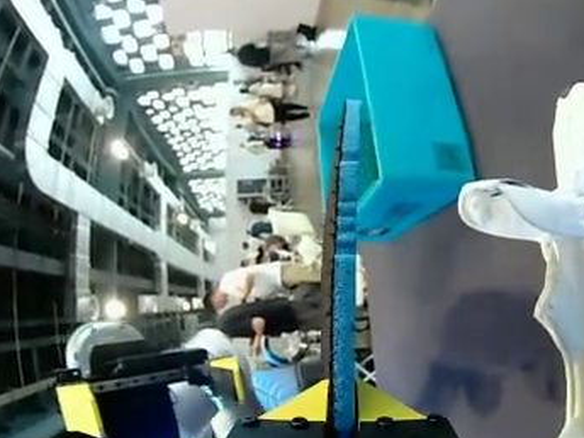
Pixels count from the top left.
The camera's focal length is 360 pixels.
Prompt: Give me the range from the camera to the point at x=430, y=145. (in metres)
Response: 0.438 metres

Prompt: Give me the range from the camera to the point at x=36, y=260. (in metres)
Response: 4.562 metres

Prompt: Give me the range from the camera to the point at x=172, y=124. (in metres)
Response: 7.244 metres

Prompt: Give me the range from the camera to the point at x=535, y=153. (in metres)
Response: 0.315 metres

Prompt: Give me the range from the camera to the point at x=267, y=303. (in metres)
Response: 2.822 metres

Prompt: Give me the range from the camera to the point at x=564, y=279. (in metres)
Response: 0.180 metres

